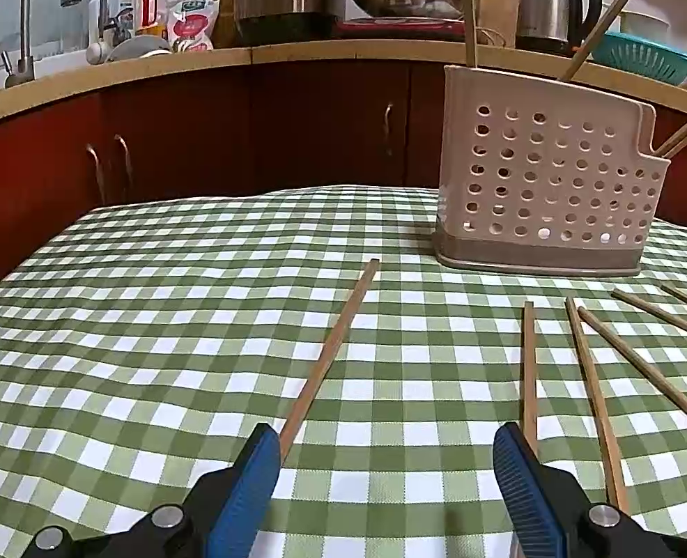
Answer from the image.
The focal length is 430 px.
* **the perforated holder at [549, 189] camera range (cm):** 27
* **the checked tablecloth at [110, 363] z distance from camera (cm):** 22
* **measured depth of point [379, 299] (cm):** 27
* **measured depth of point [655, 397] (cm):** 18
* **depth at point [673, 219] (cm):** 58
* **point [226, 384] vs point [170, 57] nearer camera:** point [226, 384]
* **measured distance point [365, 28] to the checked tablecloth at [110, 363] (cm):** 83
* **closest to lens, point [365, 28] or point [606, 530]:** point [606, 530]
